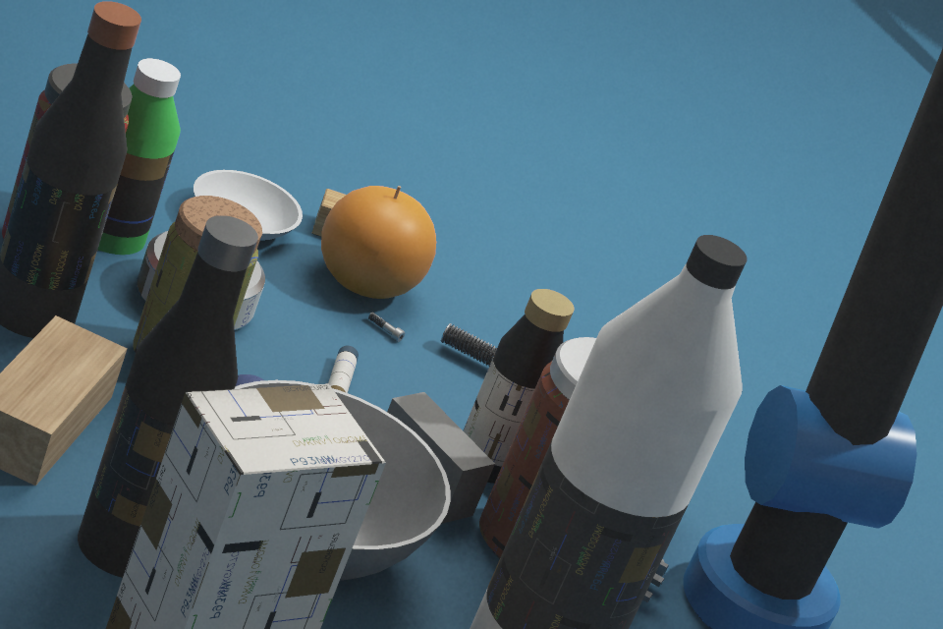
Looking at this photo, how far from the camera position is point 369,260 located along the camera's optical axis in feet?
5.788

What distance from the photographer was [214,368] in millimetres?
1391

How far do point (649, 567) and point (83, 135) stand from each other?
0.449m

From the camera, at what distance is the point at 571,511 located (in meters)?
1.417

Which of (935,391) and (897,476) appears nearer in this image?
(897,476)

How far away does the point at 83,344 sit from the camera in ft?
5.150

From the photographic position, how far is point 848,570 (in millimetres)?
1723

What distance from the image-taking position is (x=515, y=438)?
5.178ft

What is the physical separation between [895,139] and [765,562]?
872 mm

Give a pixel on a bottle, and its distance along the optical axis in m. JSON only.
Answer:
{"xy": [625, 455], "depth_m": 1.388}

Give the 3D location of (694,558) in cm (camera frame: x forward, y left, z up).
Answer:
(162.6, -14.7, -16.1)

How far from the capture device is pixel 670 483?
1400 millimetres

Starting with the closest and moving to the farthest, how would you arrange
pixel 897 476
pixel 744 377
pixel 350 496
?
pixel 350 496, pixel 897 476, pixel 744 377

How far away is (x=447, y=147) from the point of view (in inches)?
80.64

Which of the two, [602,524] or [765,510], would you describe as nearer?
[602,524]

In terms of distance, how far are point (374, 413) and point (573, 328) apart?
1.067 feet

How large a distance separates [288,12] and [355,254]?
45.9 centimetres

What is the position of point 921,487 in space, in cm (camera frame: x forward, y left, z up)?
(184.9, -33.7, -13.0)
